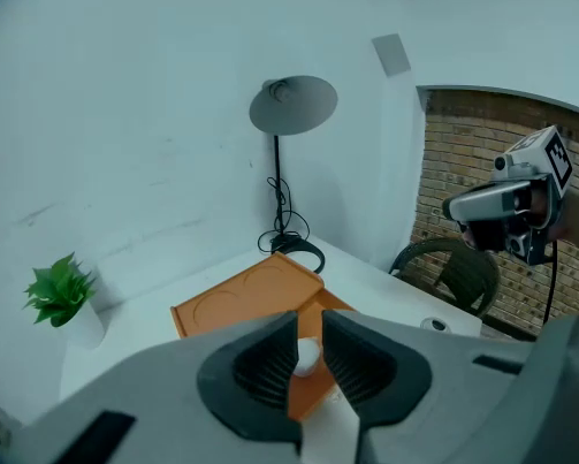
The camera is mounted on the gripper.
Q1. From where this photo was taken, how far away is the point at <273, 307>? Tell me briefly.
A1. Looking through the camera, the point at <273, 307> is about 27.5 centimeters away.

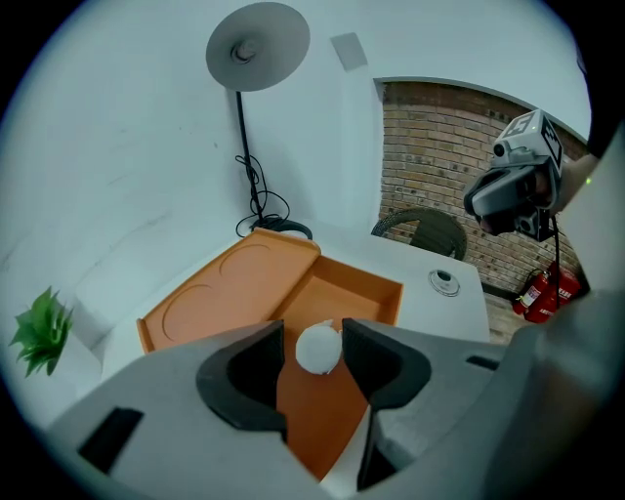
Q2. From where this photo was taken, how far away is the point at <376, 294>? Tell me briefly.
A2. Looking through the camera, the point at <376, 294> is about 20.2 centimeters away.

